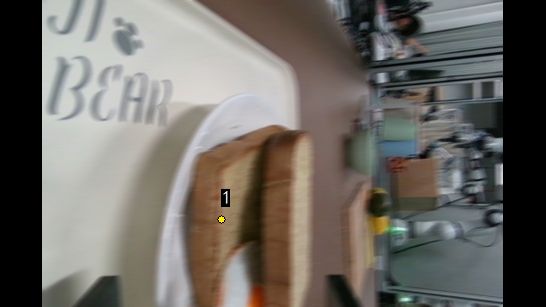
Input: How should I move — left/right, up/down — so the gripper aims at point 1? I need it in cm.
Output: Adjust 0.5 cm left and 1.6 cm up.
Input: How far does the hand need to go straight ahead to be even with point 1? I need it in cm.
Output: Looks like 4.8 cm.
